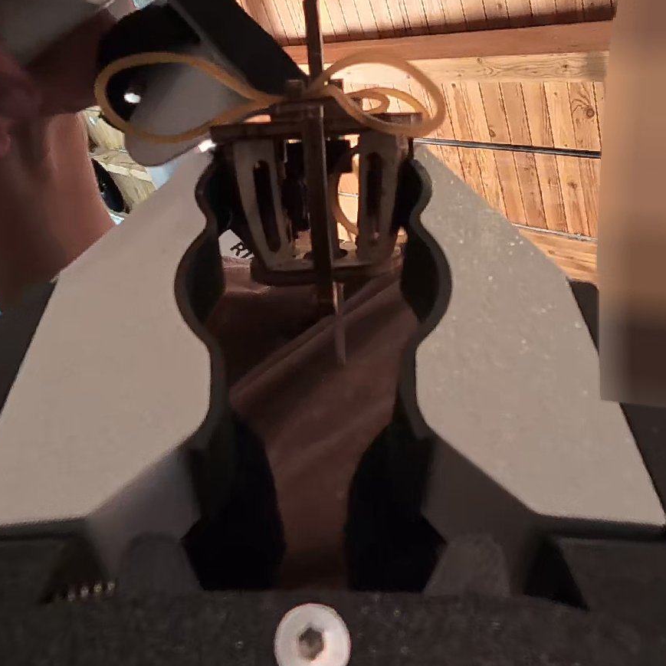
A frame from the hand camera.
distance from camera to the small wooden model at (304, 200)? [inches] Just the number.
5.1
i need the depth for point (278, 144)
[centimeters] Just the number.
11.8
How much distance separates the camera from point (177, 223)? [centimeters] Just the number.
10.5
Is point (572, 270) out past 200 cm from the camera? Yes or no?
Yes
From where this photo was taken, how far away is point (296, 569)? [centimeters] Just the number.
32.8
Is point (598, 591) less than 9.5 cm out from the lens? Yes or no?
Yes
